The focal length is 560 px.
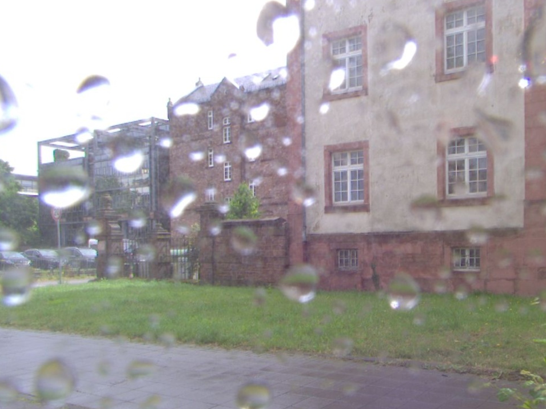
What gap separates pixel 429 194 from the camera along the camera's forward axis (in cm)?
1535

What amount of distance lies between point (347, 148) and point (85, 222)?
68.9 meters

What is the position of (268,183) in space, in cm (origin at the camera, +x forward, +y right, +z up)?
(5934, -36, 204)

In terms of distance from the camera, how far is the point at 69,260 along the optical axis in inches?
1351

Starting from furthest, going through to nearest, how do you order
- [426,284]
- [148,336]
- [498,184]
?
1. [426,284]
2. [498,184]
3. [148,336]

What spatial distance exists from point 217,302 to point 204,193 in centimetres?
5342

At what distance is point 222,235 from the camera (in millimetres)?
20009

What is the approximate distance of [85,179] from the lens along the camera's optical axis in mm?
80734

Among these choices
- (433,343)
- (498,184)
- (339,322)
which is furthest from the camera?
(498,184)

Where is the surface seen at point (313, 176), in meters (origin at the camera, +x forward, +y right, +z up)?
(17.89, 1.30, 0.83)

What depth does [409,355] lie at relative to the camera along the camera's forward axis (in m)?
6.44

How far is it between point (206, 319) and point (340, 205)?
847 cm

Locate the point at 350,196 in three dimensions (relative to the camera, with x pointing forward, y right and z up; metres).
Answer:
(17.15, 2.39, 0.25)

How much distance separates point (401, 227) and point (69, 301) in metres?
8.87

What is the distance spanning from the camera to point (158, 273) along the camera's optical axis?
868 inches

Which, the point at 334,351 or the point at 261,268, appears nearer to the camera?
the point at 334,351

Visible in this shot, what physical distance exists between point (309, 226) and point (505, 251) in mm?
6280

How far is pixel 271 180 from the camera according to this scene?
58.9 m

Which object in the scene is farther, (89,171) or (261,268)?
(89,171)

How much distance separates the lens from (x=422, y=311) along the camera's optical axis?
30.6 feet

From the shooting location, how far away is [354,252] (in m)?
16.9

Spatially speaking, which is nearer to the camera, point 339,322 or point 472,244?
point 339,322

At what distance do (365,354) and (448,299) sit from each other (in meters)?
6.19
